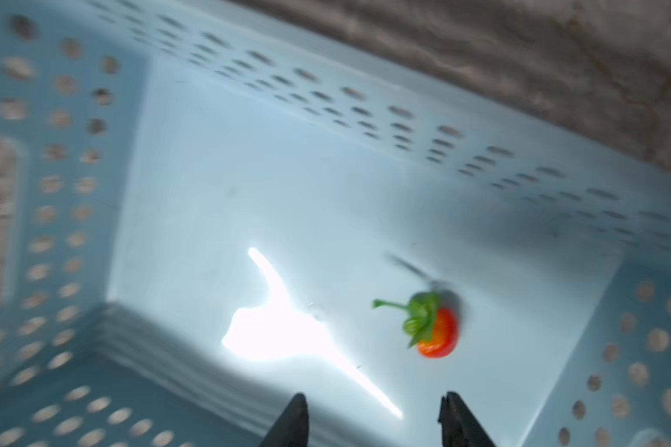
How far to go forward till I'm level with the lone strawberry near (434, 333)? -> 53 millimetres
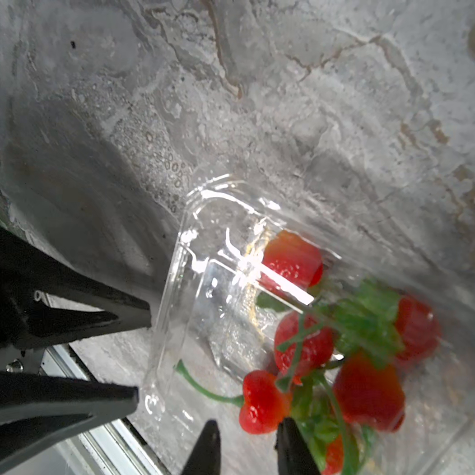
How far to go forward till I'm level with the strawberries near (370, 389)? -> 14 millimetres
